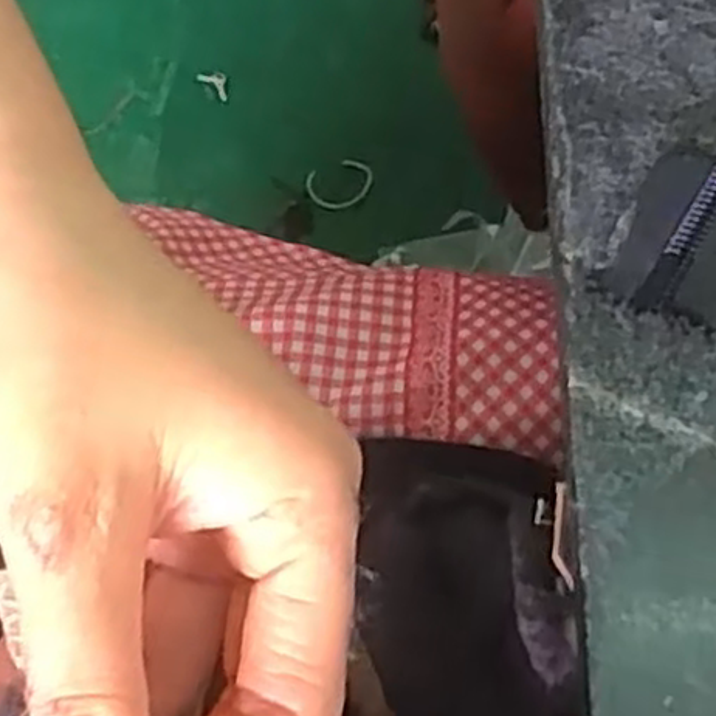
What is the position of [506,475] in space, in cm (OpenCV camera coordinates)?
(4.3, 3.2, 30.7)

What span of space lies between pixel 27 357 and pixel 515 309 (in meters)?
0.18

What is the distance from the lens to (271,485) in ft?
0.64

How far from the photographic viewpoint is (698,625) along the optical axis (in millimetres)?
197

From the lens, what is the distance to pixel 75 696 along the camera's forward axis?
0.589 ft

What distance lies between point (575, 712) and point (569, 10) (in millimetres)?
176

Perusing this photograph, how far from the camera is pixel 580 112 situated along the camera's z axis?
9.23 inches

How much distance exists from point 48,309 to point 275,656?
72mm

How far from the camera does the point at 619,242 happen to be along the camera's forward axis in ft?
0.73

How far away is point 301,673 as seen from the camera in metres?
0.20

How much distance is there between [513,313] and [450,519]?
0.219 ft

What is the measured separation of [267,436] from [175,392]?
18 millimetres

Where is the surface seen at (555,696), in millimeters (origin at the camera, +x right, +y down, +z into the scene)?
(52, 86, 284)

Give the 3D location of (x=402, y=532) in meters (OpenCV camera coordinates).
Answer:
(0.014, 0.049, 0.318)

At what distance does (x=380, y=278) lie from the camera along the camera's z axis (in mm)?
358

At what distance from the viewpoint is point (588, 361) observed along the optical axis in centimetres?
21.6

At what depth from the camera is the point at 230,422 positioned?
7.64 inches

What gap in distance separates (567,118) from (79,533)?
0.438ft
